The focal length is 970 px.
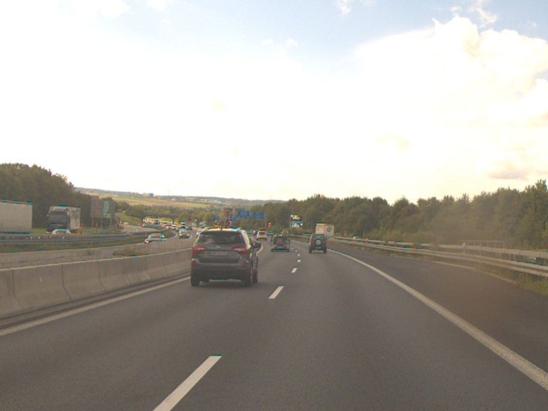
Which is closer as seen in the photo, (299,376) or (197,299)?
(299,376)

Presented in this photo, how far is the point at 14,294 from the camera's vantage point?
761 inches

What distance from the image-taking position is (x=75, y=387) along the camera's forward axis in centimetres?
1014

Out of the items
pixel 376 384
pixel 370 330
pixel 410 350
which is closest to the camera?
pixel 376 384

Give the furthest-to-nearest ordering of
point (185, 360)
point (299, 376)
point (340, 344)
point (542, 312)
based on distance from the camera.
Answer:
point (542, 312) → point (340, 344) → point (185, 360) → point (299, 376)

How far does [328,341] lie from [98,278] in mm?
12868

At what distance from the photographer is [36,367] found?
11.5 meters

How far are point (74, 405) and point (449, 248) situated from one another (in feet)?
173

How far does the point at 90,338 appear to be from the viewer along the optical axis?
1467cm

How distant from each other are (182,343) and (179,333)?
49.9 inches

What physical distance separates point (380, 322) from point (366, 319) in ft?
2.53

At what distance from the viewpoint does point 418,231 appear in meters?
73.8

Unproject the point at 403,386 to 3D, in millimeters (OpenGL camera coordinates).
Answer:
(1335, -1785, -9934)

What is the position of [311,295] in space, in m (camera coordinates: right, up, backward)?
(0.98, -2.23, -25.17)

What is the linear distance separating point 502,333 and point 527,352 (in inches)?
105

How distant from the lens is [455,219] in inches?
2443

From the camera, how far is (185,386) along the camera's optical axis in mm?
10079

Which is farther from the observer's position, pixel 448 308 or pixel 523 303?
pixel 523 303

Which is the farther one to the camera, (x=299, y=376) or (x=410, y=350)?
(x=410, y=350)

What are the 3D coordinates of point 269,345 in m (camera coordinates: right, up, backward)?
(-0.06, -1.89, -13.73)

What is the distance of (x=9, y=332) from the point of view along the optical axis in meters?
15.7

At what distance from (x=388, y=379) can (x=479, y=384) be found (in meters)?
1.00

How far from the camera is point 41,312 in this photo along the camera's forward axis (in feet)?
64.8
